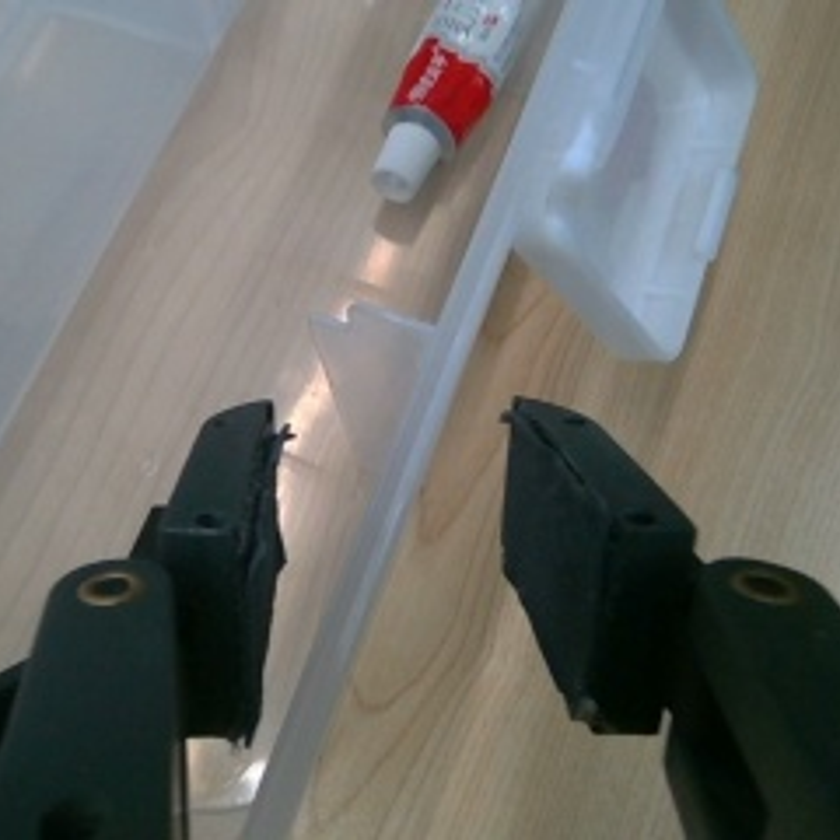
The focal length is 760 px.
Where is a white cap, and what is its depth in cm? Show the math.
Position in the image: (411, 148)
Edge pixels: (383, 195), (424, 126)
Span in pixels = √((424 − 383)² + (195 − 126)²) = 80 px
Actual span ≈ 2.0 cm
Depth = focal length × actual span ÷ span in pixels = 760 × 2.0 ÷ 80 = 19.0 cm
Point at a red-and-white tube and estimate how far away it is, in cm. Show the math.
Position in the image: (460, 61)
Edge pixels: (403, 73), (481, 112)
Span in pixels = √((481 − 403)² + (112 − 73)²) = 87 px
Actual span ≈ 2.3 cm
Depth = focal length × actual span ÷ span in pixels = 760 × 2.3 ÷ 87 = 20.1 cm
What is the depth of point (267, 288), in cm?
21.4
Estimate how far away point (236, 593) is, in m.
0.075
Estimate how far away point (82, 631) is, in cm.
6.5
